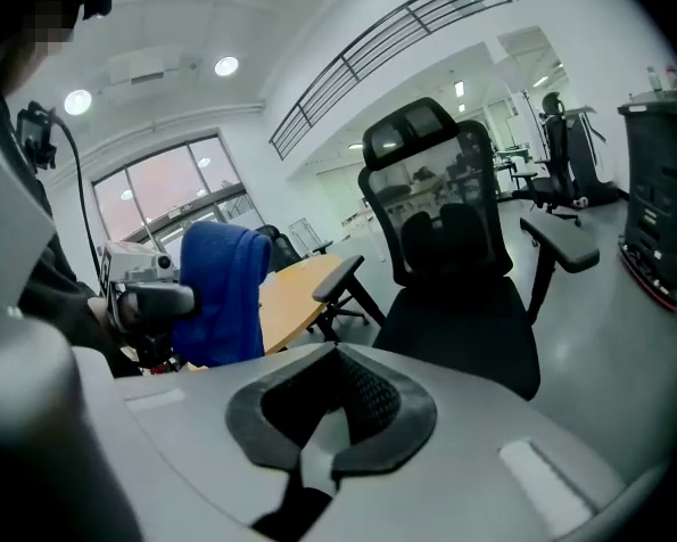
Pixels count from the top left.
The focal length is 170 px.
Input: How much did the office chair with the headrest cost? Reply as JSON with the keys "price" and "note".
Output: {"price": null, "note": "The price can't be told from the photo."}
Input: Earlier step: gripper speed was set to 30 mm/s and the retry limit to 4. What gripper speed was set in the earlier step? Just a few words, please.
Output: 30 mm/s
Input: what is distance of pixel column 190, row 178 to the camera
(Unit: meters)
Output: 3.02 metres
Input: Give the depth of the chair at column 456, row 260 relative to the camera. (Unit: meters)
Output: 0.56 metres
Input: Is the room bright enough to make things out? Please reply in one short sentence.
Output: Yes, the room is brightly lit and things are easy to make out.
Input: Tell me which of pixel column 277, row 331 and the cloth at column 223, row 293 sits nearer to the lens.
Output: the cloth at column 223, row 293
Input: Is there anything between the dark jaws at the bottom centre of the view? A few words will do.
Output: No, they look empty.
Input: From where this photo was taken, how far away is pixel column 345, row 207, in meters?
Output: 5.68 metres
